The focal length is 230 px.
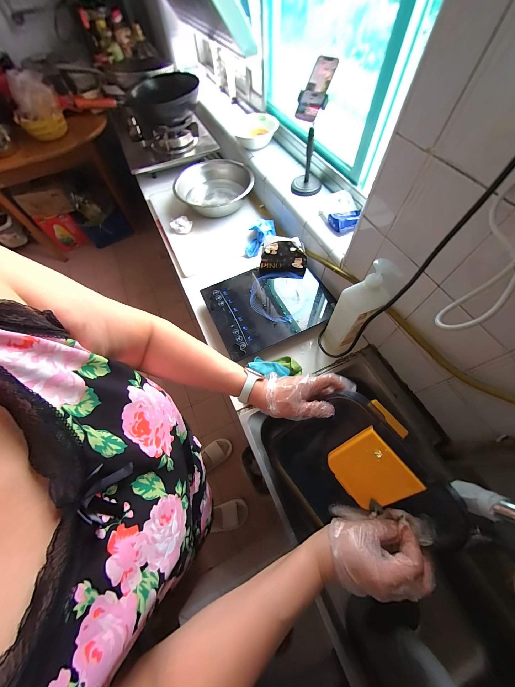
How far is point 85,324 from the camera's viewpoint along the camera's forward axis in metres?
0.245

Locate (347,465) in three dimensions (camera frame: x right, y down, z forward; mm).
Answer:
(139, 188, 354)

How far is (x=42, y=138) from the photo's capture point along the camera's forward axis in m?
1.301

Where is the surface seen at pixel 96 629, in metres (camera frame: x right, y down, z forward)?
(-0.111, 0.198, 0.158)

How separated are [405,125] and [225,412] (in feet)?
4.340

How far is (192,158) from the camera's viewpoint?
3.664 feet

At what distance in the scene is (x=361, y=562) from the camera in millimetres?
271

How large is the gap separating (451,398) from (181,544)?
0.601 meters

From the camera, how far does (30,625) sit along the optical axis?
0.137 m

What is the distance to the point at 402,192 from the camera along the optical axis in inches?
17.20

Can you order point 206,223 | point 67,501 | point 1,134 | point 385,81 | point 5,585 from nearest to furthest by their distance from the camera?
point 5,585, point 67,501, point 385,81, point 206,223, point 1,134

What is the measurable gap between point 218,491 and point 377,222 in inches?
53.78

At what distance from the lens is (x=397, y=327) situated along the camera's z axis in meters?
0.584

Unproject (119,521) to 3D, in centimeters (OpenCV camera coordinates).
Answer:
(-12.6, 16.2, 20.9)

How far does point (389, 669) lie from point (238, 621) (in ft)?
1.956

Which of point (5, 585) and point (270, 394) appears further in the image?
point (270, 394)

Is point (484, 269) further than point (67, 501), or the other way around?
point (484, 269)

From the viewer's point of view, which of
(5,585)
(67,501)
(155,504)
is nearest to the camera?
(5,585)

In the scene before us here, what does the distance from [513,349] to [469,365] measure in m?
0.083

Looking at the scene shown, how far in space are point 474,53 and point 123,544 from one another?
0.661 m

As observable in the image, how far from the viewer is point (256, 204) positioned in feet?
3.233

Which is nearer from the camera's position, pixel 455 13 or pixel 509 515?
pixel 509 515

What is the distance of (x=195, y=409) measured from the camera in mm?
1389
